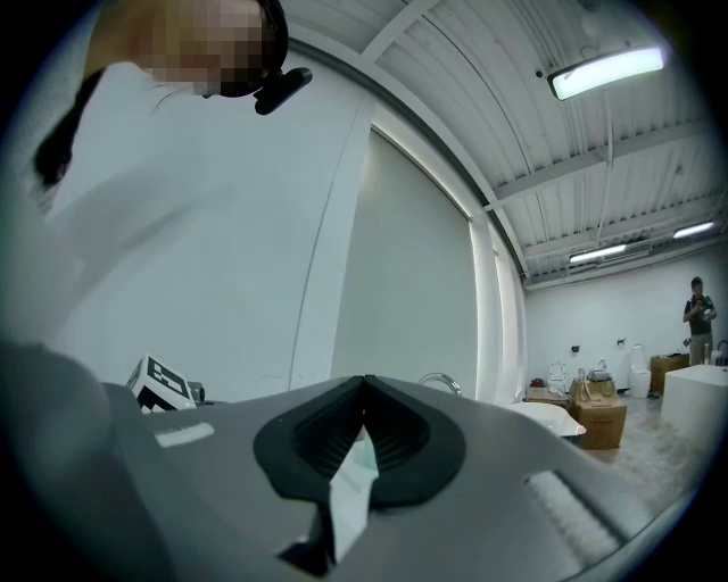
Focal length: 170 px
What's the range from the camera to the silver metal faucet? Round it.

Approximately 43 cm.

